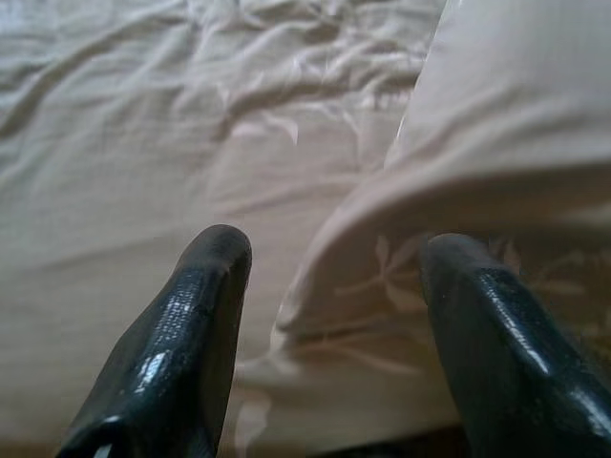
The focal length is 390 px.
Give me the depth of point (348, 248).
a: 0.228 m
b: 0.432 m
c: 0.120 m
a
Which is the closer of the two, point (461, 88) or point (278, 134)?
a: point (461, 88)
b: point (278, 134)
a
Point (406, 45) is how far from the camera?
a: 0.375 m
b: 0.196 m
a
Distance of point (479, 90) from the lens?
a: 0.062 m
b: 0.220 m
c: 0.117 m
b
